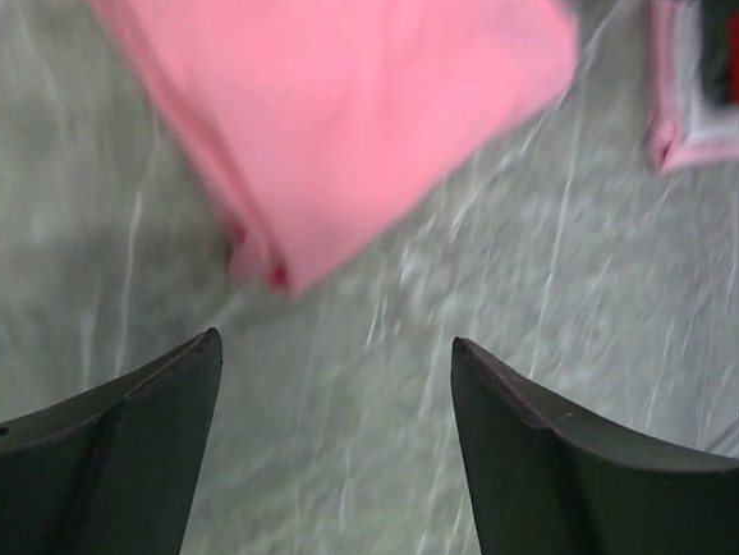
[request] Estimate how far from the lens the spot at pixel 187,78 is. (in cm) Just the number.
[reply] 18.9
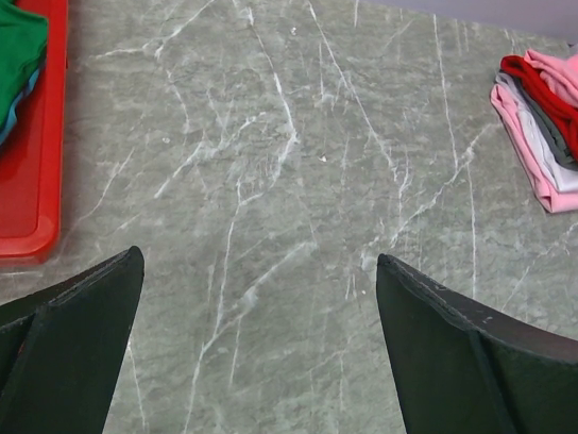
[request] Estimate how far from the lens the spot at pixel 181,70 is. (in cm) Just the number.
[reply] 46.6
